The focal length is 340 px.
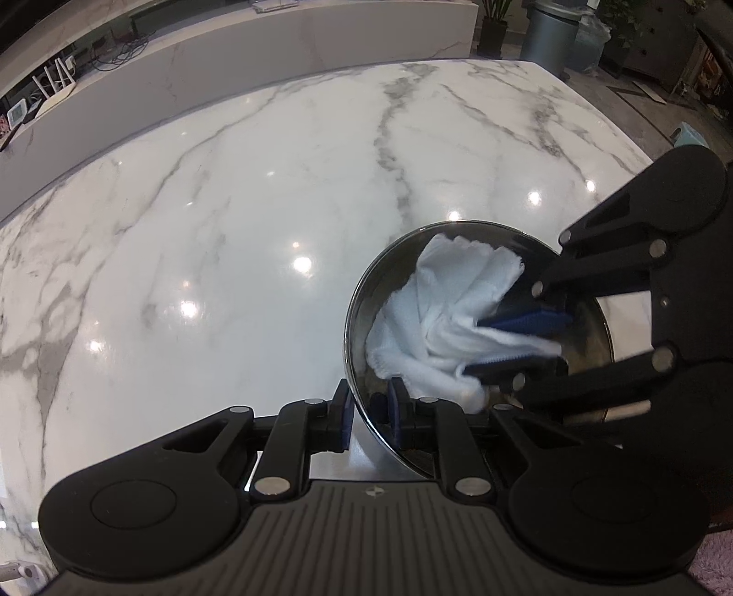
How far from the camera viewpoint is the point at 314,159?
28.9 centimetres

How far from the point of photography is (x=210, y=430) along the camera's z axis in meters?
0.086

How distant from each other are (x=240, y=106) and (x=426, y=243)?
1.069 ft

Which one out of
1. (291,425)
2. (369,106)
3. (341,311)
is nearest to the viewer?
(291,425)

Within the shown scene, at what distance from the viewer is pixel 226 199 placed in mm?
265

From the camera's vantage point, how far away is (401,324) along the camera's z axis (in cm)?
17.1

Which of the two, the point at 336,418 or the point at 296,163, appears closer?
the point at 336,418

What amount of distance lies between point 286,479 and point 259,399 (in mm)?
142

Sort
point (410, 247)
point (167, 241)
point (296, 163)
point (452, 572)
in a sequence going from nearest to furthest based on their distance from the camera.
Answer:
point (452, 572) → point (410, 247) → point (167, 241) → point (296, 163)

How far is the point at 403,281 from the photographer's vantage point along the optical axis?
171 millimetres

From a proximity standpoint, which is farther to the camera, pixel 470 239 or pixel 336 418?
pixel 470 239

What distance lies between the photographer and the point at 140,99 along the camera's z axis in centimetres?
87.1

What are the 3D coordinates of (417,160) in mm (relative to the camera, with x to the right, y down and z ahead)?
(40, -133, 292)

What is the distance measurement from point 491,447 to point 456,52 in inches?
67.57

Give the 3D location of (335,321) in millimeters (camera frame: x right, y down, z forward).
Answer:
(-24, 10, 218)

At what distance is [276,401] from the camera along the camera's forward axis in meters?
0.192

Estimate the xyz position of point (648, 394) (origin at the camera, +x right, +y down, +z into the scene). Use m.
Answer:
(0.082, 0.027, 0.075)

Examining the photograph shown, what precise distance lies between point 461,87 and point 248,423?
0.450 metres

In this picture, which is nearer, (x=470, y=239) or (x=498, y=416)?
(x=498, y=416)

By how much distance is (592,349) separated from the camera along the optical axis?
0.156m

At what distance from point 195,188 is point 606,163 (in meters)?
0.459

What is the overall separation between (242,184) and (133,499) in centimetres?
27.9

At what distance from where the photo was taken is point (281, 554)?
4.0cm
